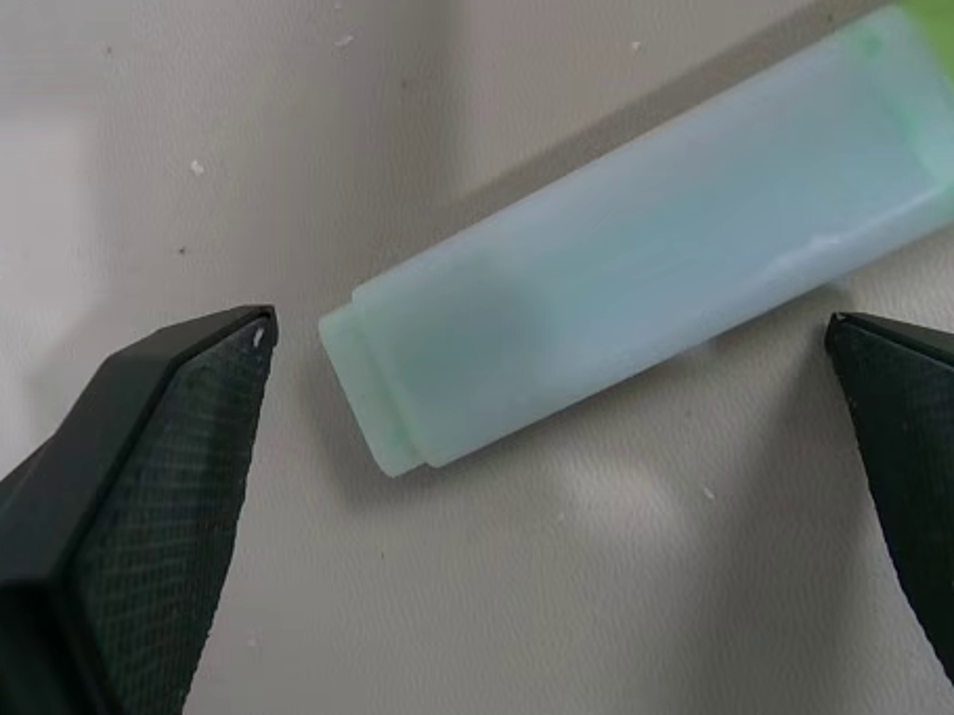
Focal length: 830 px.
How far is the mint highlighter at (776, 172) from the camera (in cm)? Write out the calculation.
Real size ~ 2.4 cm
Edges: (733, 88), (831, 278)
Size in pixels = sqrt((831 - 733)**2 + (278 - 88)**2) = 214 px
Depth = focal length * real size / size in pixels = 830 * 2.4 / 214 = 9.3 cm
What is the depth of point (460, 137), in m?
0.11
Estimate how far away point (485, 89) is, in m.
0.11
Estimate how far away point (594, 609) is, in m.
0.10
